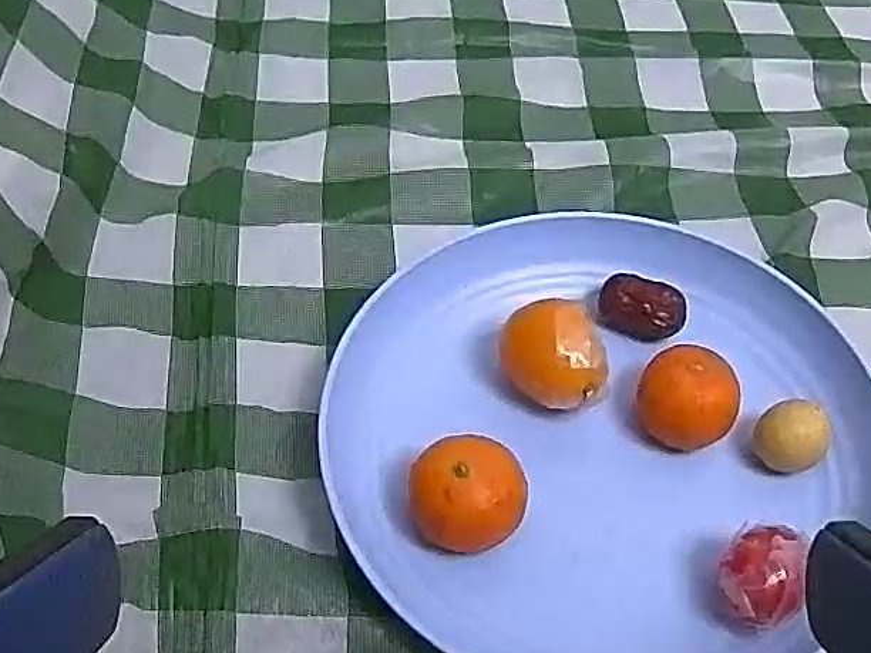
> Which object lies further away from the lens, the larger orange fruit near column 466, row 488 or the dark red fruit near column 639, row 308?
dark red fruit
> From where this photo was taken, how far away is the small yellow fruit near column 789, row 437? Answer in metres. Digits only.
0.352
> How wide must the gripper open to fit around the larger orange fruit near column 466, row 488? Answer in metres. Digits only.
0.037
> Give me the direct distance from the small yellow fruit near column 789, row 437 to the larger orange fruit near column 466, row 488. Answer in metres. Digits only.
0.117
